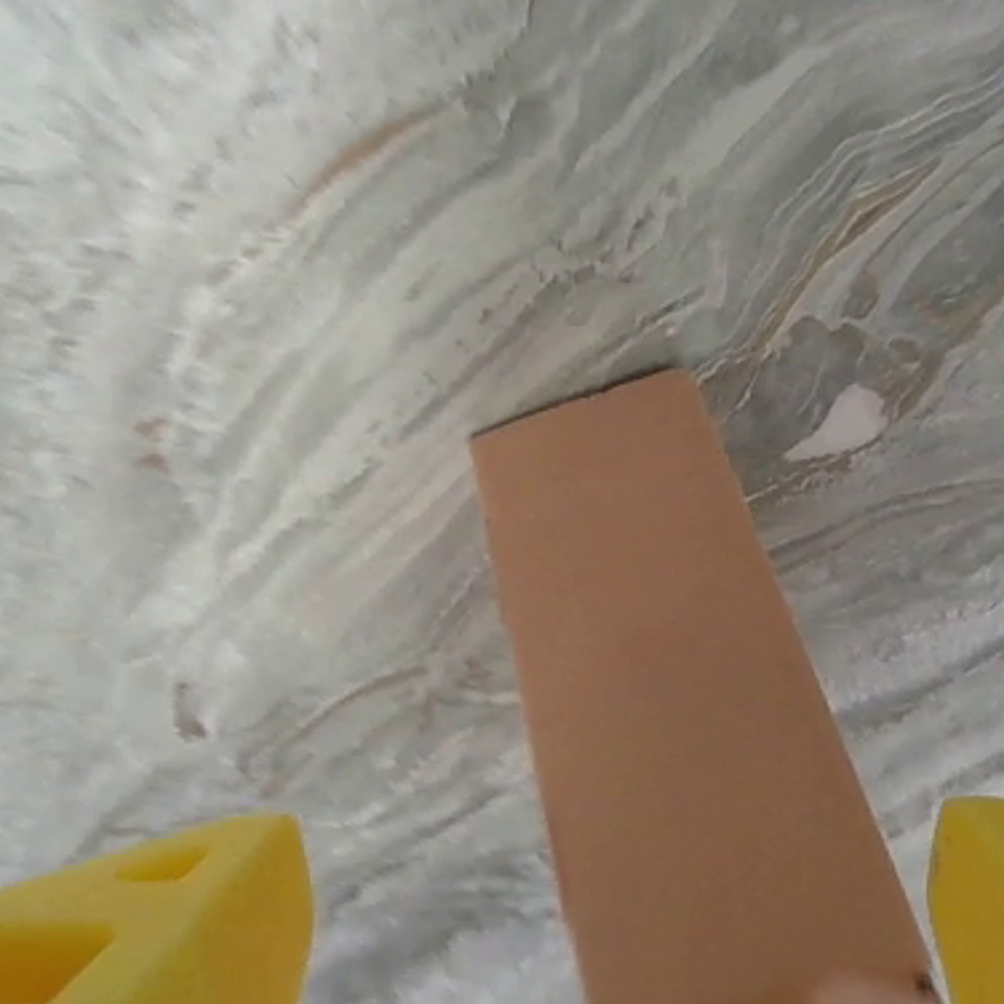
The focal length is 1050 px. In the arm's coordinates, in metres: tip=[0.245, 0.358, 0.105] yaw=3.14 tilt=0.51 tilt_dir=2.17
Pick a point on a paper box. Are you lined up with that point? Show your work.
Paper box: at (668, 722)
Where the gripper would land: (416, 255)
Offset right in the image ≈ 0.016 m
Offset up in the image ≈ -0.036 m
Image right, in the arm's axes = (cos(yaw), sin(yaw)) = (cos(3.14), sin(3.14)) = (-1.000, 0.002)
Image up, in the arm's axes = (-sin(yaw), cos(yaw)) = (-0.002, -1.000)
Move = offset right × image right + offset up × image up = 0.016 × (-1.000, 0.002) + (-0.036) × (-0.002, -1.000) = (-0.016, 0.036) m
New position = tip + move = (0.245, 0.358) + (-0.016, 0.036) = (0.229, 0.394) m
Length of the move = √((-0.016)² + 0.036²) = 0.039 m
Lined up (within 0.02 m)? 0.039 ≥ 0.02, so no
